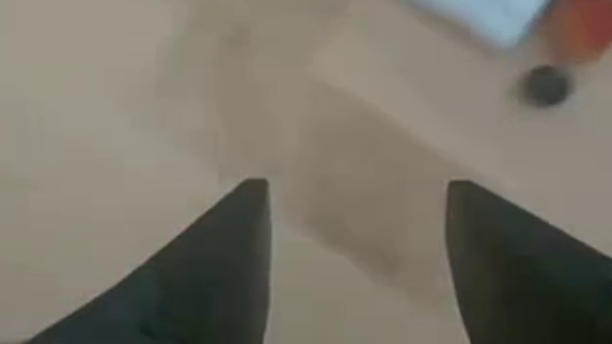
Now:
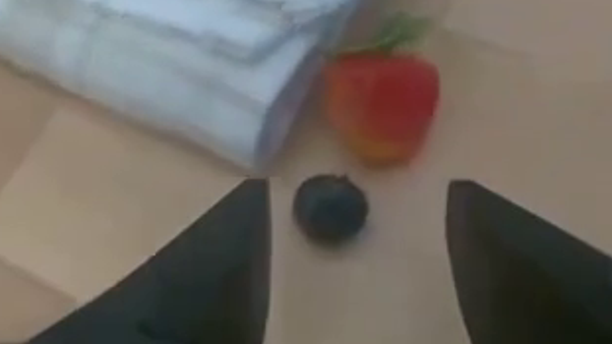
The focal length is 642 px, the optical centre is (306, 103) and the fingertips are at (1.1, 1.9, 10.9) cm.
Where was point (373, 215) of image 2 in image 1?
[574, 92]
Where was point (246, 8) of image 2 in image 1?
out of view
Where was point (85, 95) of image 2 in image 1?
out of view
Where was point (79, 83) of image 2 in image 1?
out of view
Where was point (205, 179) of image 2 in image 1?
[465, 54]
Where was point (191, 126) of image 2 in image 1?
[466, 20]
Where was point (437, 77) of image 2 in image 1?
out of view
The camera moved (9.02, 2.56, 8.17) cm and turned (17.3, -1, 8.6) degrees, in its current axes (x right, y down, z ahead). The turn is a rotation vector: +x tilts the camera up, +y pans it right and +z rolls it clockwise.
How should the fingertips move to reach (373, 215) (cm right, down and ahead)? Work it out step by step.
In image 1: (574, 92)
Lens distortion: small
Without the rotation = (574, 92) rotated by (-17.3, 1, -8.6) degrees = (606, 247)
Shift in x = 606 - 373 = 233 px
Pixels from centre = 606 - 306 = 300 px
Depth = (focal length · move right - pixels from centre · move ahead) / shift = (642 · 9.02 - 300 · 8.17) / 233 = (5790.84 - 2451) / 233 = 3339.84 / 233 = 14.3 cm
Right of the camera = (x - centre x) · depth / focal length = (373 - 306) · 14.3 / 642 = 1.5 cm
Down from the camera = (y - centre y) · depth / focal length = (215 - 103) · 14.3 / 642 = 2.5 cm
From the fingertips = (right, down, depth) - fingertips = (1.5, 2.5, 14.3) - (1.1, 1.9, 10.9) = (0.4, 0.6, 3.4) cm
If I closed now, would that point be between the fingertips? no
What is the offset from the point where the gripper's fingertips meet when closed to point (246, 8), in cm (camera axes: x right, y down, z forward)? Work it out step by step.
In image 1: out of view, so can't triangulate
Depth ≈ 14.8 cm
Right of the camera = (x - centre x) · depth / focal length = (246 - 306) · 14.8 / 642 = -1.4 cm
Down from the camera = (y - centre y) · depth / focal length = (8 - 103) · 14.8 / 642 = -2.2 cm
From the fingertips = (right, down, depth) - fingertips = (-1.4, -2.2, 14.8) - (1.1, 1.9, 10.9) = (-2.5, -4.1, 3.9) cm
If I closed now, would that point be between the fingertips? no
